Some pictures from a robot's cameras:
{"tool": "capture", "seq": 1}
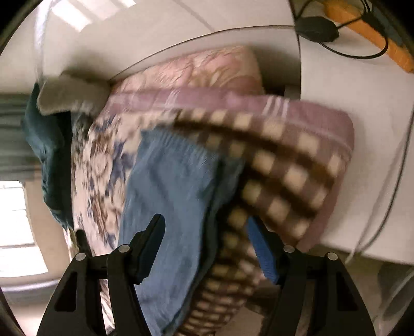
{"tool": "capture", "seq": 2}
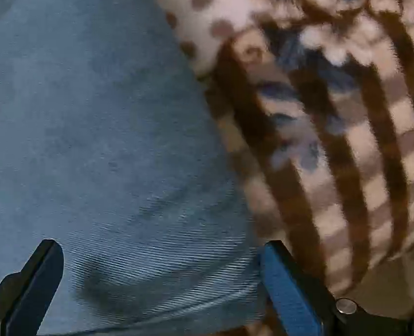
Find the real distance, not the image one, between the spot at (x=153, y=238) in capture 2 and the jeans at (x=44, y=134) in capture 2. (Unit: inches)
2.6 in
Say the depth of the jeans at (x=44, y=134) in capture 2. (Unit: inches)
4.6 in
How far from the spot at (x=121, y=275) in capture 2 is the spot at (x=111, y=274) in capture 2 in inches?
0.2 in
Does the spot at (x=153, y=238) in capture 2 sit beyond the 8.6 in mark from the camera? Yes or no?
No
